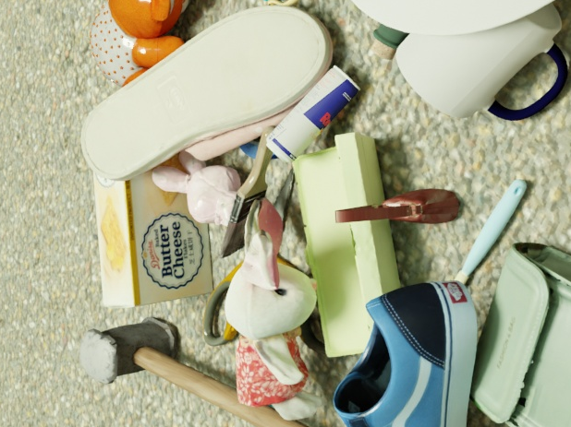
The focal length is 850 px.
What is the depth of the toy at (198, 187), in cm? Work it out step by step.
Opposite edges: (151, 171), (235, 198)
True span parallel to the image plane ~ 9.0 cm
Span in the image = sqrt((235 - 151)**2 + (198 - 171)**2) = 88 px
Depth = focal length * true span / span in the image = 850 * 9.0 / 88 = 86.9 cm
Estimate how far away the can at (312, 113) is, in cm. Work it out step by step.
Opposite edges: (348, 76), (274, 156)
True span parallel to the image plane ~ 9.7 cm
Span in the image = sqrt((348 - 274)**2 + (156 - 76)**2) = 109 px
Depth = focal length * true span / span in the image = 850 * 9.7 / 109 = 75.6 cm
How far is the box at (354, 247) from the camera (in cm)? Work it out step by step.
Opposite edges: (326, 148), (362, 351)
True span parallel to the image plane ~ 17.9 cm
Span in the image = sqrt((362 - 326)**2 + (351 - 148)**2) = 206 px
Depth = focal length * true span / span in the image = 850 * 17.9 / 206 = 73.9 cm
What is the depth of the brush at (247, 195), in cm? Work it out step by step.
Opposite edges: (269, 149), (224, 257)
True span parallel to the image plane ~ 11.1 cm
Span in the image = sqrt((269 - 224)**2 + (257 - 149)**2) = 117 px
Depth = focal length * true span / span in the image = 850 * 11.1 / 117 = 80.6 cm
